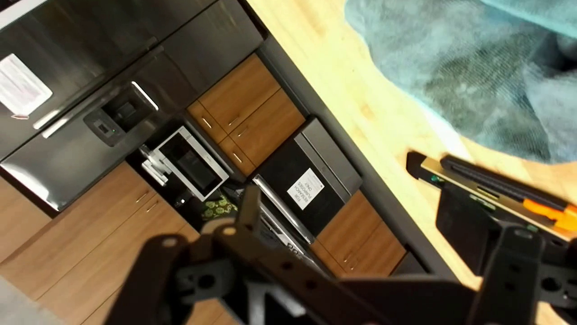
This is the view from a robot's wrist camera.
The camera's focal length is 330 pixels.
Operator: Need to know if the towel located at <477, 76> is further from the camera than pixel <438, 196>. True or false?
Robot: False
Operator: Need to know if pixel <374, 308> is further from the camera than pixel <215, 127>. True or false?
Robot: False
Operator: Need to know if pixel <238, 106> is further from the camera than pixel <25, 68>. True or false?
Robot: True
